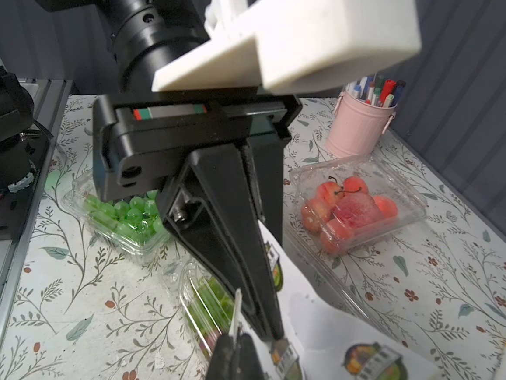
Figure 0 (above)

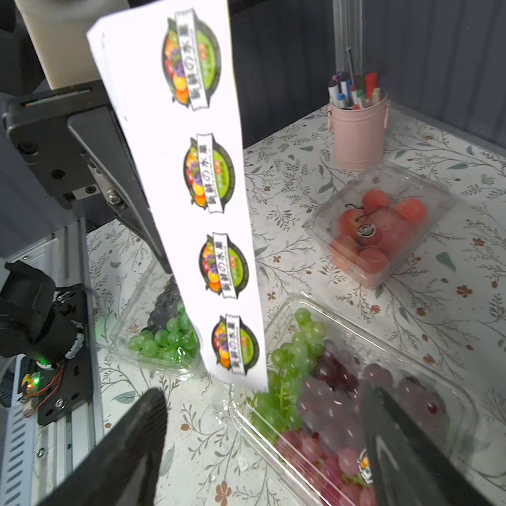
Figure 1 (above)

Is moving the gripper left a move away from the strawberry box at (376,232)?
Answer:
yep
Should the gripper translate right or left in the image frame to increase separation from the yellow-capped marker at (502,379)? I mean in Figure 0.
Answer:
left
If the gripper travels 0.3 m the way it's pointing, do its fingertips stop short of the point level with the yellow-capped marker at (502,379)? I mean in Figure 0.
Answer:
nope
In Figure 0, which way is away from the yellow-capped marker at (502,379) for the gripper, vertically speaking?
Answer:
up
